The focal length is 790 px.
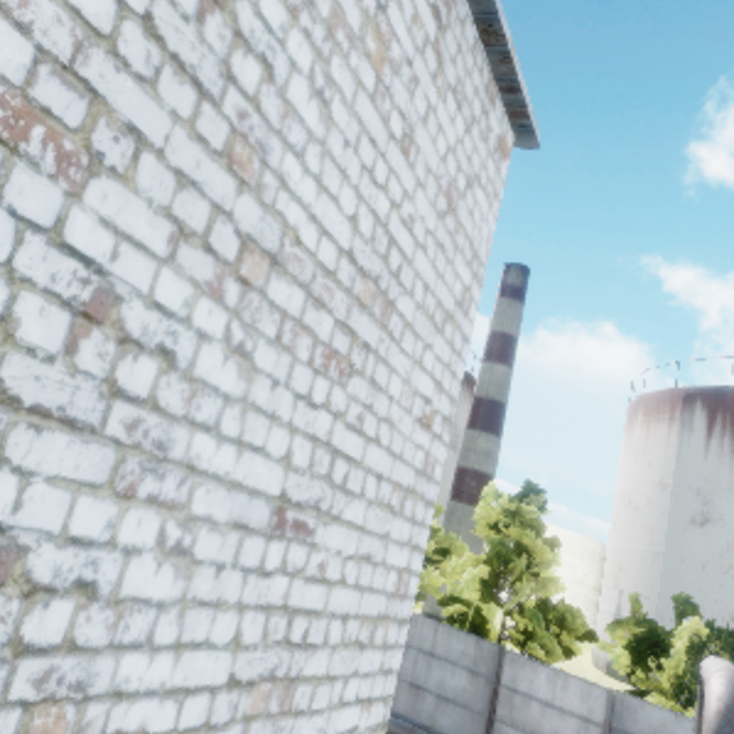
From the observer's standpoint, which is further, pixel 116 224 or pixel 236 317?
pixel 236 317

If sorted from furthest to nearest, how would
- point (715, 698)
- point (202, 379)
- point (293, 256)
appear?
point (715, 698) > point (293, 256) > point (202, 379)

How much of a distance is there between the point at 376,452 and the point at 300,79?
389 centimetres

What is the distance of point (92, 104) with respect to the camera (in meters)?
3.50

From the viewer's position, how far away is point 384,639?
9.06 meters

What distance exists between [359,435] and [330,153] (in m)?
2.72

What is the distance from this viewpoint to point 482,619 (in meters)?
28.5

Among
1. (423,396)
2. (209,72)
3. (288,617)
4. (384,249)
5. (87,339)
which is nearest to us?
(87,339)

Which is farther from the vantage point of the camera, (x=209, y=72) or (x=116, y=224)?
(x=209, y=72)

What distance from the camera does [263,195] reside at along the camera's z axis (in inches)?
203

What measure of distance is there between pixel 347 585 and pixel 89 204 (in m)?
5.09

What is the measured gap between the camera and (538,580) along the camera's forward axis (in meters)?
29.0

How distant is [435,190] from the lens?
8.31 meters

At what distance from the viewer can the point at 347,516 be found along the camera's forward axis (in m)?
7.54

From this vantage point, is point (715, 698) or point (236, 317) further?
point (715, 698)

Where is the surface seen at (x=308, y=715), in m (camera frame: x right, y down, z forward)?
(-0.58, 2.87, 7.47)

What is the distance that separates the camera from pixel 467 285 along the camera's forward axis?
32.6 feet

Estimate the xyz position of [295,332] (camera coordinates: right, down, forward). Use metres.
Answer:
(-0.55, -0.29, 5.95)

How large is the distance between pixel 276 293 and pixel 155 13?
2269 mm

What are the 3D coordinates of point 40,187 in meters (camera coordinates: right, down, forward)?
(-1.49, -0.81, 3.33)

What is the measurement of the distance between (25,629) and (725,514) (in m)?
91.5

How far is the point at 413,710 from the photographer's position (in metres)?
26.6

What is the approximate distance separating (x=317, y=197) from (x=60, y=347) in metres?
2.73
